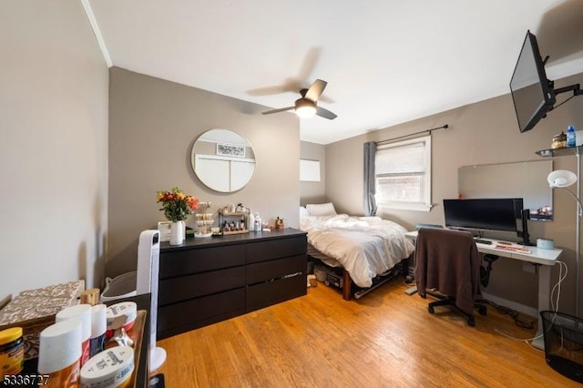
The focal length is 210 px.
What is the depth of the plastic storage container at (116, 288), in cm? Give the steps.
Edges: (101, 293), (136, 286)
True size: about 32.1 cm
Size in pixels = sqrt((136 - 101)^2 + (293 - 286)^2) = 36 px
Depth = focal length * true size / size in pixels = 210 * 32.1 / 36 = 187.2 cm
